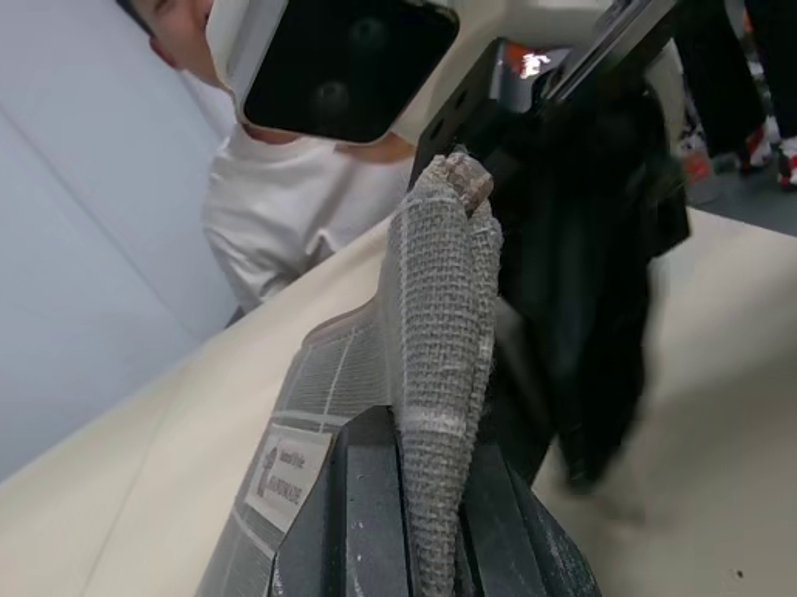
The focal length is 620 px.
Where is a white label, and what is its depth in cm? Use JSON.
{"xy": [291, 460], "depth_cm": 15.7}
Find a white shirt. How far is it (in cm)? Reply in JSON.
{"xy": [257, 232], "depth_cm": 91.2}
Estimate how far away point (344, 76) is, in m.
0.141
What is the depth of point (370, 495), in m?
0.069
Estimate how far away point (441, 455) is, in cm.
7.1
